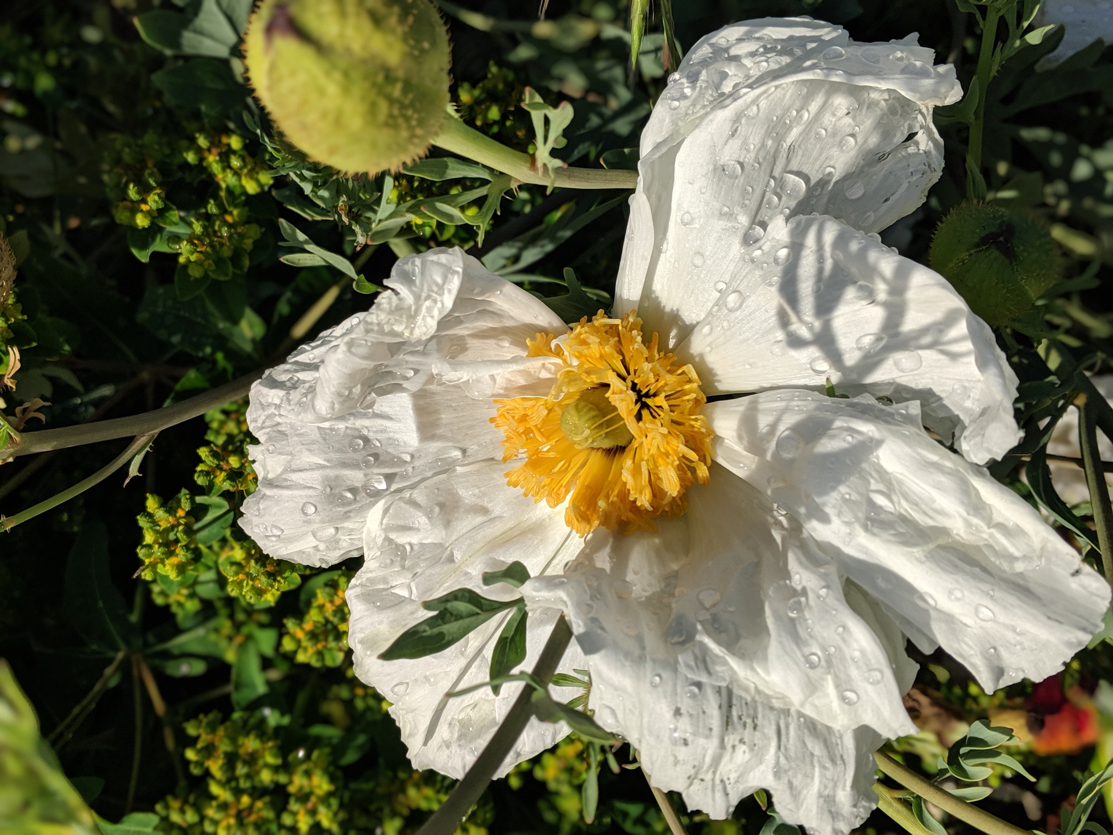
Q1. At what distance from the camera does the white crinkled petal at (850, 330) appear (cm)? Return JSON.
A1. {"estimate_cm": 18}

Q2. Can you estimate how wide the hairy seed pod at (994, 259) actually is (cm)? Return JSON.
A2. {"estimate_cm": 2}

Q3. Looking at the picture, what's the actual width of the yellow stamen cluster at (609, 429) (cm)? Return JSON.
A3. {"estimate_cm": 4}

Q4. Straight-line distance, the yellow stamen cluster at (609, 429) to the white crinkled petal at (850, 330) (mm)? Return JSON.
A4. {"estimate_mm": 45}

